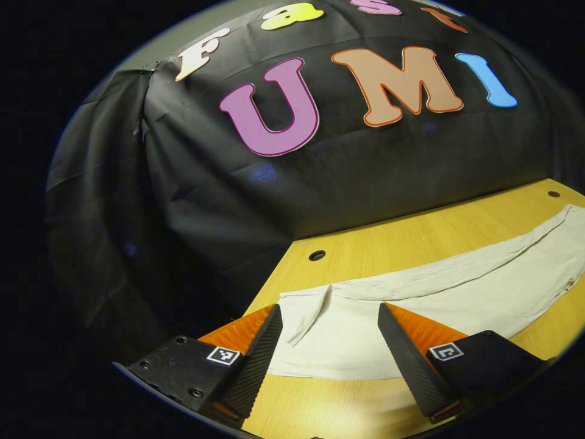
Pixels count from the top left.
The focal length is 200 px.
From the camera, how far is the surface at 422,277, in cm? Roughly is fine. 27
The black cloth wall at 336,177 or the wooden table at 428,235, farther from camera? black cloth wall
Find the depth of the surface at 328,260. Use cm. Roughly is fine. 49
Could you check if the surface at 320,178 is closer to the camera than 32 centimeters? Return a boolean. false
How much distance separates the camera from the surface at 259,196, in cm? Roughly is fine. 61
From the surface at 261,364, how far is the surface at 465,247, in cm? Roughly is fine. 44
